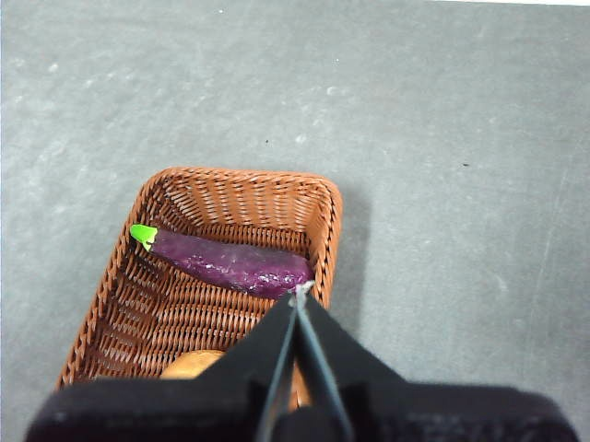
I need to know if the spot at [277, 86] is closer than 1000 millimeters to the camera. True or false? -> True.
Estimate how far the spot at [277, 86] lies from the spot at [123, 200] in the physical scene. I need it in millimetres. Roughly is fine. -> 232
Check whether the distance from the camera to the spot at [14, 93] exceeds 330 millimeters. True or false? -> True.
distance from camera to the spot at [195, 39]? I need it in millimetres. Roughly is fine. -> 591
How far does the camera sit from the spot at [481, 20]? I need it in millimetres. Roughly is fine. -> 541
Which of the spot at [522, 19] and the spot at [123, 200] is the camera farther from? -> spot at [522, 19]
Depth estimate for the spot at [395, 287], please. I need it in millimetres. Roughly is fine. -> 380
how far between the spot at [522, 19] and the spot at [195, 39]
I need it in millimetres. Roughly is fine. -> 436
